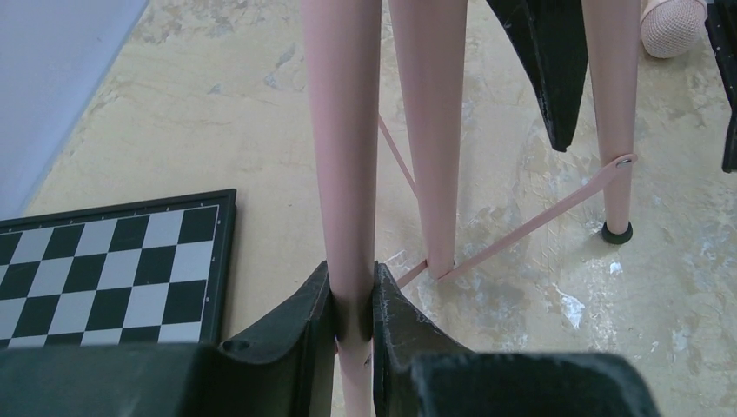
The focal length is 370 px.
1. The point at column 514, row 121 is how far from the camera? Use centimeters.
Estimated at 35.6 cm.
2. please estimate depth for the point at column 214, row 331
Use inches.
About 11.6 in from the camera.
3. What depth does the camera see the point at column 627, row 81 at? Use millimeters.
Estimated at 127 mm.
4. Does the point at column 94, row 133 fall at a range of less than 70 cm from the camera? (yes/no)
Yes.
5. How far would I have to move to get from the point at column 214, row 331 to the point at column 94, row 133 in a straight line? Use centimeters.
Just about 32.8 cm.
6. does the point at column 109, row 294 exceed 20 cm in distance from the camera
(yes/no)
Yes.
